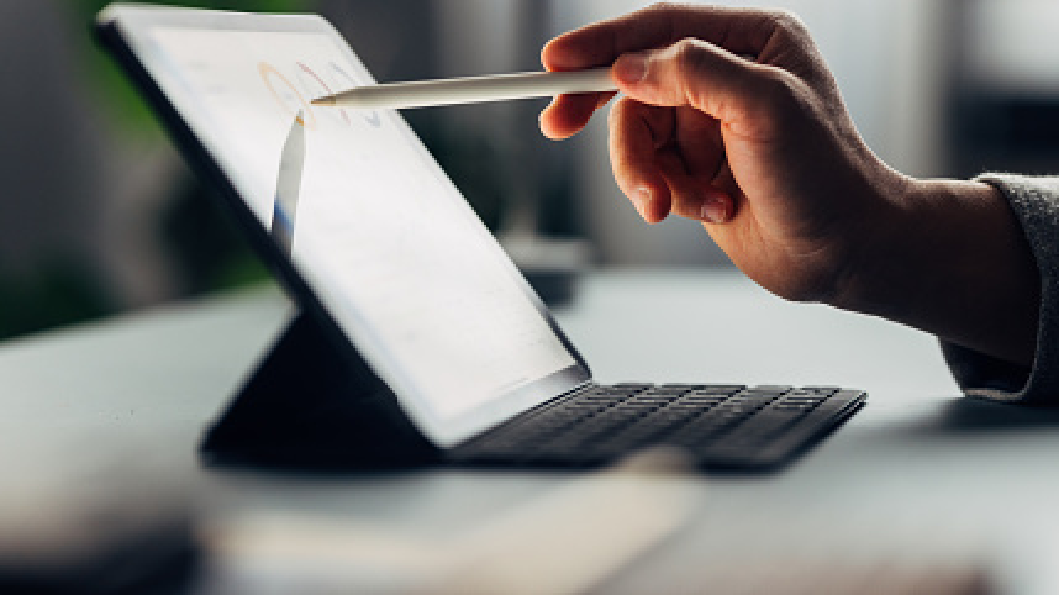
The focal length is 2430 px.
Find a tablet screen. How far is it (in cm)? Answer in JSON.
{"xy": [356, 216], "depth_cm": 85.3}
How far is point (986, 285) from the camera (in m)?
0.91
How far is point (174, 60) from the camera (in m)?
0.82
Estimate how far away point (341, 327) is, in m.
0.79
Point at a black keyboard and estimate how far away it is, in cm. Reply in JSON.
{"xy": [665, 423], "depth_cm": 82.7}
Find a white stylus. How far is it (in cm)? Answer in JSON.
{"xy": [470, 90], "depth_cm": 84.9}
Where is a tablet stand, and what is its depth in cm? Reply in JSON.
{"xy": [314, 411], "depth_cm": 85.0}
